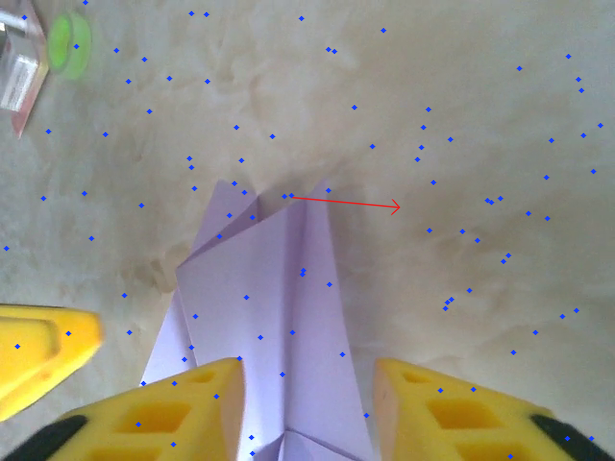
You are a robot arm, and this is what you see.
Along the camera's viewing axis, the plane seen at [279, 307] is 153 millimeters out.
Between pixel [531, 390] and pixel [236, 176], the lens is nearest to pixel [531, 390].
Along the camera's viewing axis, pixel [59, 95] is 305 millimeters out.
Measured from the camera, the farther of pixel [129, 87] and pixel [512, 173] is pixel [129, 87].
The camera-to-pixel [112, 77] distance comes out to 256 millimeters.
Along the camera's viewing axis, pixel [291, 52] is 166 millimeters out.
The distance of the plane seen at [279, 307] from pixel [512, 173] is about 96 millimeters.
